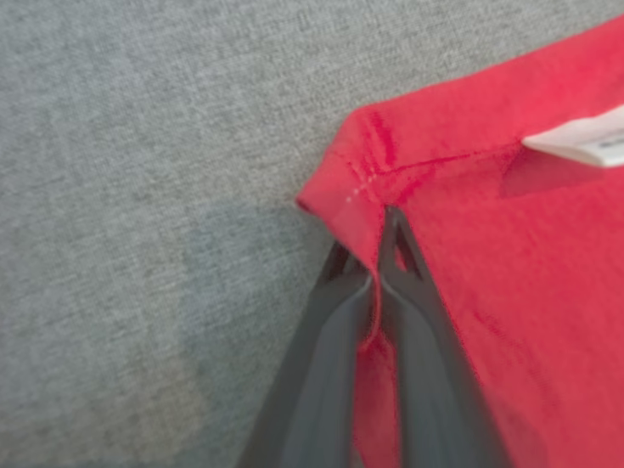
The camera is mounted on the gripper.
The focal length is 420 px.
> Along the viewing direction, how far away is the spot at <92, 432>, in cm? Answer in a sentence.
Looking through the camera, the spot at <92, 432> is about 9.4 centimeters away.
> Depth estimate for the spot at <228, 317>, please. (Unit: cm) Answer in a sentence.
The spot at <228, 317> lies at roughly 9.3 centimeters from the camera.
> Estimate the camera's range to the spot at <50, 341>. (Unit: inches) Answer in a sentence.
The z-distance from the camera to the spot at <50, 341> is 3.7 inches.
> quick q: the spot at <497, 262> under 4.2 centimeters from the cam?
no
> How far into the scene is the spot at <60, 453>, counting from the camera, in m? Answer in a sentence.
The estimated depth of the spot at <60, 453> from the camera is 0.094 meters.
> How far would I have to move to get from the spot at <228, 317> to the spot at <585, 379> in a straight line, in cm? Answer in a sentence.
The direct distance between the spot at <228, 317> and the spot at <585, 379> works out to 8.2 centimeters.
